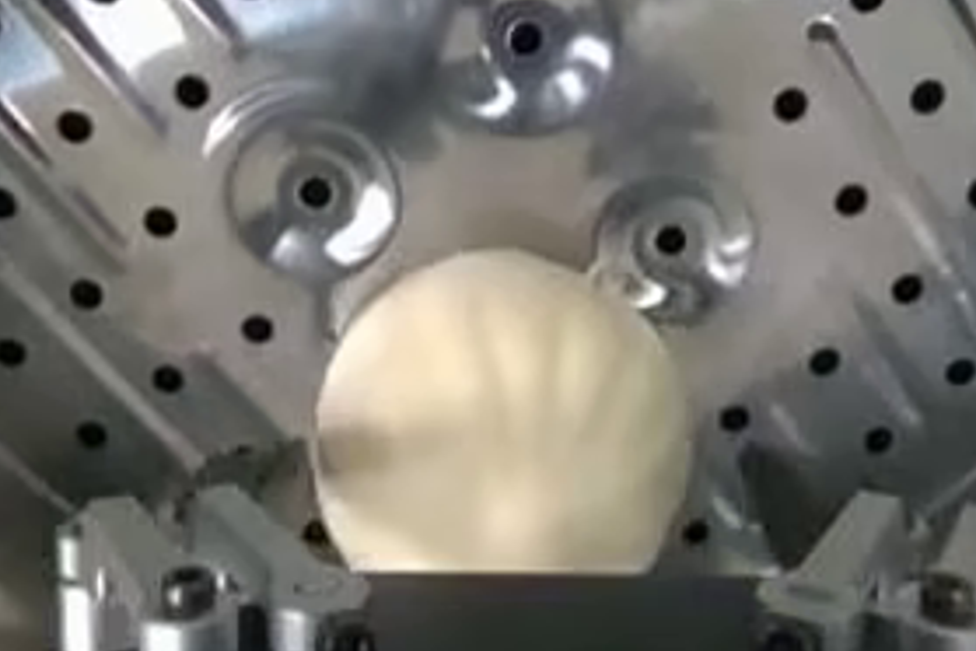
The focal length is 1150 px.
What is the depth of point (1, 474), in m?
0.247
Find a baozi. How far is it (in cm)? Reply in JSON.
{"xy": [498, 418], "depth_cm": 22.4}
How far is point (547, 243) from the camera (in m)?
0.236
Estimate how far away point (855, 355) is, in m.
0.244
